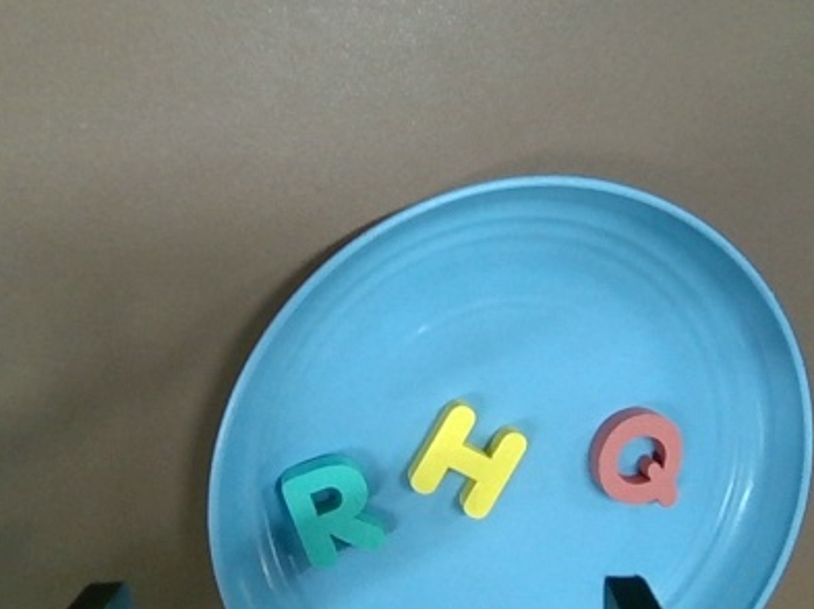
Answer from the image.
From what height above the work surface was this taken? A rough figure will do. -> about 245 millimetres
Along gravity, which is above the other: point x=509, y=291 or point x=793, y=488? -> point x=793, y=488
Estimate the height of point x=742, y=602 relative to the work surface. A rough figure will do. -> about 21 millimetres
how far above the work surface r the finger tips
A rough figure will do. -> about 96 millimetres
